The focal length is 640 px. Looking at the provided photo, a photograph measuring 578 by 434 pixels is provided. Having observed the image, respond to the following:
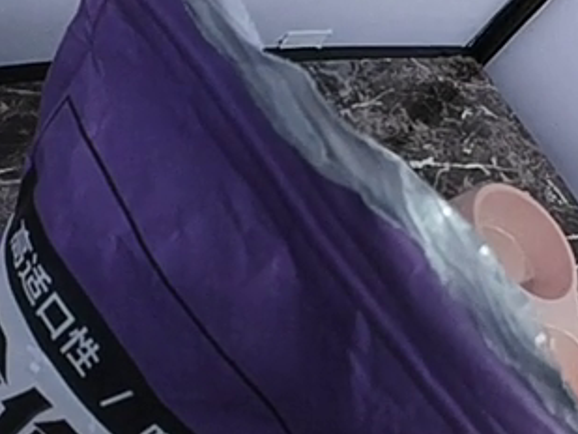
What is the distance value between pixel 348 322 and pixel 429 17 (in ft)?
2.471

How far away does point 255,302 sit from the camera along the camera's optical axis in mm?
106

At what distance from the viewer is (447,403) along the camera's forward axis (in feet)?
0.280

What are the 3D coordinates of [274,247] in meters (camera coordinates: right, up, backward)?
(-0.002, -0.005, -0.102)

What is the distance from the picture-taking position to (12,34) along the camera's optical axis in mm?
459

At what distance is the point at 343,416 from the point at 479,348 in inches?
0.99

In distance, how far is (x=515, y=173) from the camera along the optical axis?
733 millimetres

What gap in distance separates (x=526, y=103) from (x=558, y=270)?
0.378 meters

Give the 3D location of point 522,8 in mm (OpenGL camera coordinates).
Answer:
(329, 297, -837)

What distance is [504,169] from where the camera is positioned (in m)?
0.725

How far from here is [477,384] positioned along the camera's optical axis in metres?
0.084

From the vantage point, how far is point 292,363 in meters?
0.103

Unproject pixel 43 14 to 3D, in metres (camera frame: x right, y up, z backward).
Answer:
(-0.193, 0.156, -0.460)

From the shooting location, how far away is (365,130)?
25.04 inches

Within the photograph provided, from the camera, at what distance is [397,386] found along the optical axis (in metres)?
0.090

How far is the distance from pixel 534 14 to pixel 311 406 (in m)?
0.884
